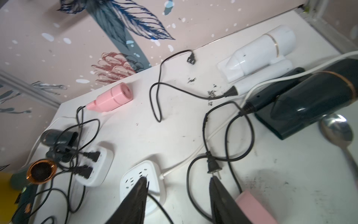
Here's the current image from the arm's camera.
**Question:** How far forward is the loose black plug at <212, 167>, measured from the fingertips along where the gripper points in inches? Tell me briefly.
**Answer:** 5 inches in the pointing direction.

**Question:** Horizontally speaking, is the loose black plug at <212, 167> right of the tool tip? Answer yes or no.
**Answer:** yes

